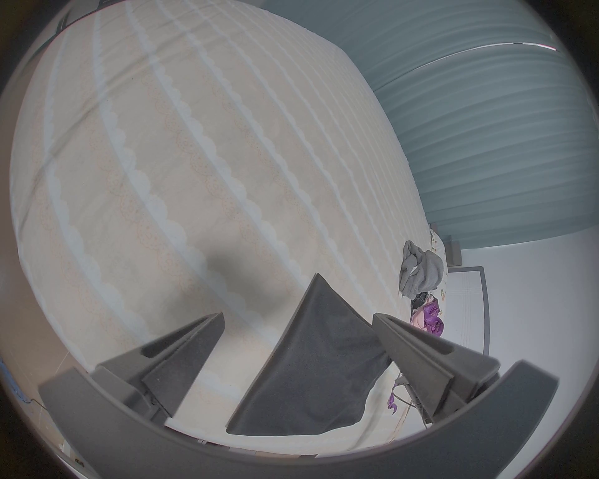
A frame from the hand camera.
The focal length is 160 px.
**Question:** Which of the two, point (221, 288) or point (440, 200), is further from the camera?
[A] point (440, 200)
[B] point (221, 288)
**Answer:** A

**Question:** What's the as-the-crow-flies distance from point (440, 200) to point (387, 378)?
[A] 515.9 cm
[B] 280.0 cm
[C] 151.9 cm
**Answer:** C

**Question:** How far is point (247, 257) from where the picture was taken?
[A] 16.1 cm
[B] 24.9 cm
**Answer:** A

